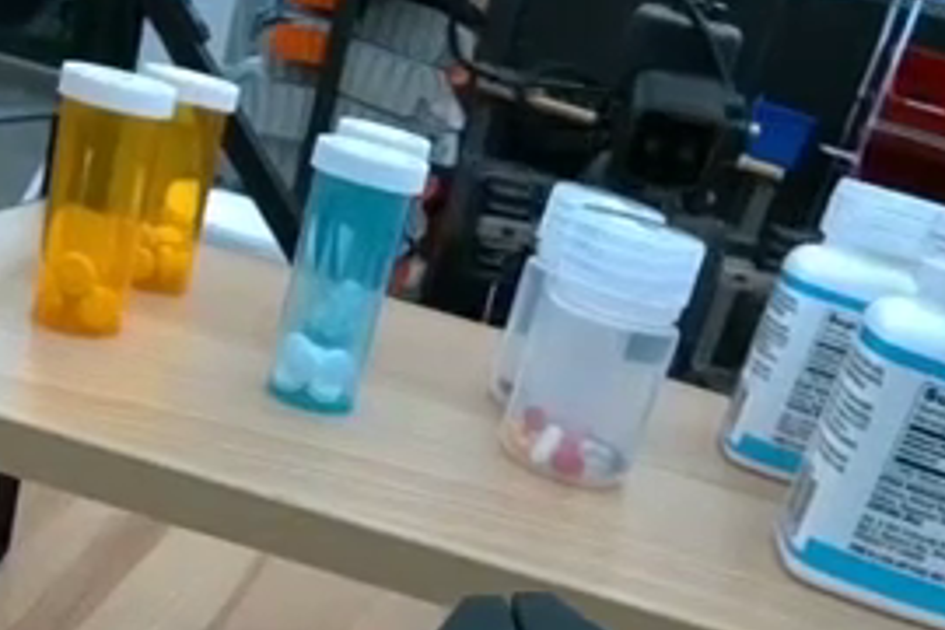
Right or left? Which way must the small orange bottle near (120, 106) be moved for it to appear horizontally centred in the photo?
right
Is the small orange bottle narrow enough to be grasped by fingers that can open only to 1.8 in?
yes
